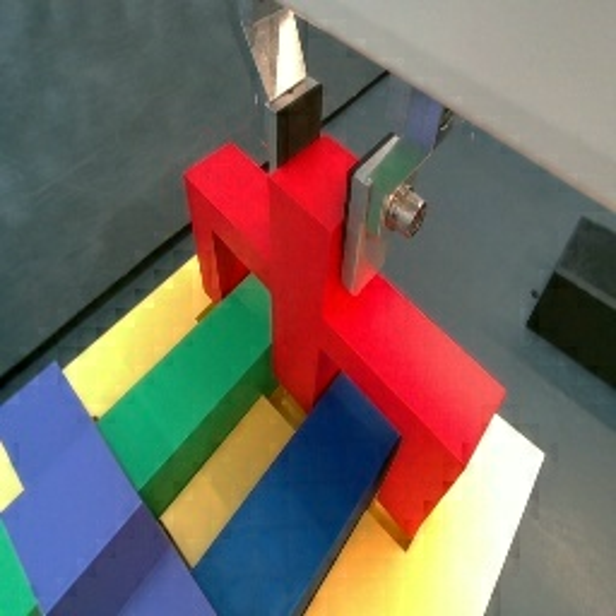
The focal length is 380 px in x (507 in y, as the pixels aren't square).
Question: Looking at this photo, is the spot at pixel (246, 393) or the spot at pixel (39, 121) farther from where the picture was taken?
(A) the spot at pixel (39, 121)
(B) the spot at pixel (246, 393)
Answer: (A)

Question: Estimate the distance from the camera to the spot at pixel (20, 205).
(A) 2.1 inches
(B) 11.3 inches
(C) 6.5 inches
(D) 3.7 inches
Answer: (B)

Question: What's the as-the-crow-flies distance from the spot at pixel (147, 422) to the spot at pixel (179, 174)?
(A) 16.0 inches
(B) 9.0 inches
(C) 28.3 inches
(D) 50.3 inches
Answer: (B)

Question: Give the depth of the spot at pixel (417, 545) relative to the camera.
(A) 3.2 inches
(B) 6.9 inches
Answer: (B)

